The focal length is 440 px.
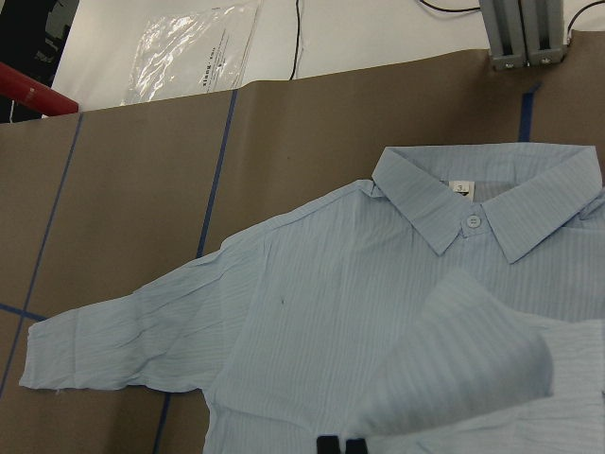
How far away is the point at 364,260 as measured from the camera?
18.89 inches

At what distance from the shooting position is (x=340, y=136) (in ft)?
1.765

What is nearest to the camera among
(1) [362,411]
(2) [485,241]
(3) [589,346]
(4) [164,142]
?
(1) [362,411]

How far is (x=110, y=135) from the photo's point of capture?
79.5 cm

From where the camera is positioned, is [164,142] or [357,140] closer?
[357,140]

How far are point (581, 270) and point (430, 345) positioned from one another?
24.4 centimetres

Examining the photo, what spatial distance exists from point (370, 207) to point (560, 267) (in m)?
0.195

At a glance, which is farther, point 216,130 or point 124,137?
point 124,137

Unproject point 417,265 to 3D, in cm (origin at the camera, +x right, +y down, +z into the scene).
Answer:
(11.7, 4.1, 45.0)

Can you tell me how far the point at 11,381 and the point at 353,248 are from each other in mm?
669

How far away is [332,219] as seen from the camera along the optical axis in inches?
20.23

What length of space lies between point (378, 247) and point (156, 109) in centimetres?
48.1

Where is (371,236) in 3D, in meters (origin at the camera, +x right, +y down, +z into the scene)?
(0.075, 0.012, 0.483)

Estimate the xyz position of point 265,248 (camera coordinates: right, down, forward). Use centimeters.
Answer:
(-4.9, 2.9, 55.1)

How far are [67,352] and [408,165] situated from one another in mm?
600

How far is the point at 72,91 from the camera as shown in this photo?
112.2cm

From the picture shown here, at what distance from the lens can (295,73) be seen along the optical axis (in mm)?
744

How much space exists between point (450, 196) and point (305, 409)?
10.62 inches

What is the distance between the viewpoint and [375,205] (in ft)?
1.610

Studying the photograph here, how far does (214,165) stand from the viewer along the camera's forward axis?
63.8 cm

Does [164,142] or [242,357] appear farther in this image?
[164,142]

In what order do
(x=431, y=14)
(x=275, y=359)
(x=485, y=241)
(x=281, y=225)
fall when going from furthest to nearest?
(x=431, y=14)
(x=281, y=225)
(x=275, y=359)
(x=485, y=241)

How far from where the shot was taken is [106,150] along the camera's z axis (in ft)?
2.585
